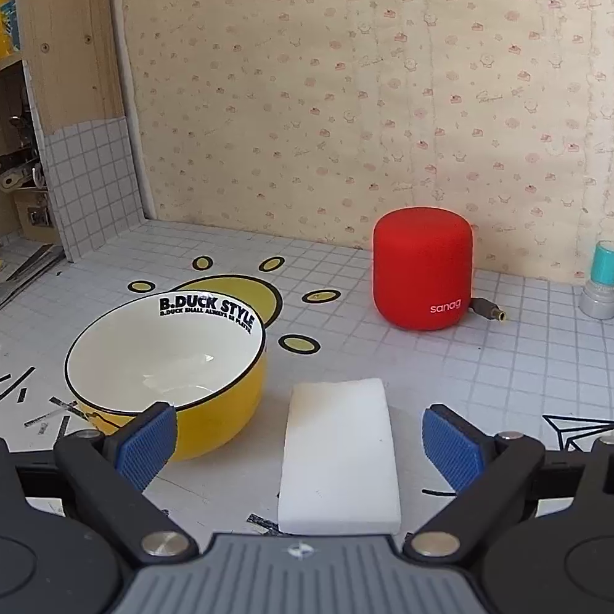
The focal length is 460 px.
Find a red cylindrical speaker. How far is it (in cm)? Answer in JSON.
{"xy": [423, 247], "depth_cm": 31.4}
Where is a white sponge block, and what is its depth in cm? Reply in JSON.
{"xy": [337, 470], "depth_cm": 22.4}
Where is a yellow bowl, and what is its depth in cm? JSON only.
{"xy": [190, 350], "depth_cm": 29.4}
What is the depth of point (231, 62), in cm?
43.3
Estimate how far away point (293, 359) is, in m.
0.335
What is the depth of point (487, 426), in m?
0.262
